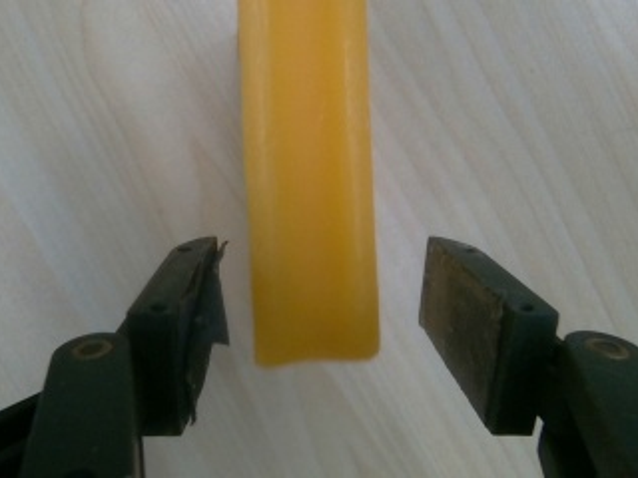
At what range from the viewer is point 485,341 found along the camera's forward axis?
0.079 metres

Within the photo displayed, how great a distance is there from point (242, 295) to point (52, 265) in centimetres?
7.3

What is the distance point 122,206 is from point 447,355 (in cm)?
12.6

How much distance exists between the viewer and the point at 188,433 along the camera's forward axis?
169mm

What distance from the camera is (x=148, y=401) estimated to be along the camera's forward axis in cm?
6.9

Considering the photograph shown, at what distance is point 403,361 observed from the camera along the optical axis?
180 millimetres

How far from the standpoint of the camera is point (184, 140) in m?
0.161

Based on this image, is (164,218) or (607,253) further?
(607,253)

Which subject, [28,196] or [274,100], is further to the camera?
[28,196]

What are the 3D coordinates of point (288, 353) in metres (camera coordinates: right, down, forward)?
(-0.008, 0.029, 0.111)

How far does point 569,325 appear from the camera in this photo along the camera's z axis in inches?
7.45

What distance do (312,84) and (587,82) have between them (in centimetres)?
13.6

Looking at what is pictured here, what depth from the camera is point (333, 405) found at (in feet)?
0.580

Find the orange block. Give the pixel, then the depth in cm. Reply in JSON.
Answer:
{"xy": [312, 180], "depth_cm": 10.9}

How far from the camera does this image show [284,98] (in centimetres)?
10.7

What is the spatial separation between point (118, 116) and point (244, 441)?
13.6 cm

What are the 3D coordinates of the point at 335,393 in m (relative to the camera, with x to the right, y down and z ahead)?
(0.007, 0.063, 0.176)
